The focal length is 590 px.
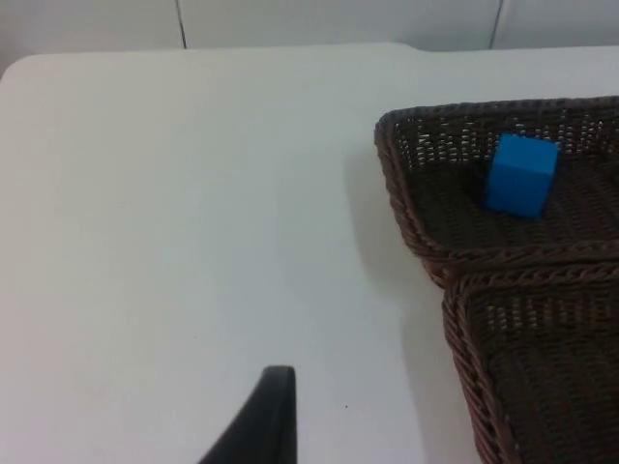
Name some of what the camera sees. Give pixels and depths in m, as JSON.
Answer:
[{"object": "blue cube", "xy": [521, 174], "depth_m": 0.502}]

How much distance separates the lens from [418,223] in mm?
452

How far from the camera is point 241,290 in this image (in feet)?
1.631

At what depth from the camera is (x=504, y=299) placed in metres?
0.437

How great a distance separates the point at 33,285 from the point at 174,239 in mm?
121

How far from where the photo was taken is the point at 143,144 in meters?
0.626

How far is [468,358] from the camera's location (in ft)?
1.267

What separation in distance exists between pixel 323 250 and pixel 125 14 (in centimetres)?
40.8

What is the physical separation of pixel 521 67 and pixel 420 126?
259mm

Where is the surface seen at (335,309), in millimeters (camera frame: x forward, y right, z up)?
(486, 18, -55)

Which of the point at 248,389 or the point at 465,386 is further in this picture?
the point at 248,389

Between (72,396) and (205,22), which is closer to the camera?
(72,396)

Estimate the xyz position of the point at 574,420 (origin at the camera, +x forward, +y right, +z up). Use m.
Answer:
(0.414, 0.180, -0.123)

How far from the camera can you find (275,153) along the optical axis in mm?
620

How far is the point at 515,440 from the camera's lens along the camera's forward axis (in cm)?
40.3

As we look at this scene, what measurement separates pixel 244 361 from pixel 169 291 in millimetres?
94

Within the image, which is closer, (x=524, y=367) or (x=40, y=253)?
(x=524, y=367)

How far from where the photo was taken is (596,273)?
435mm
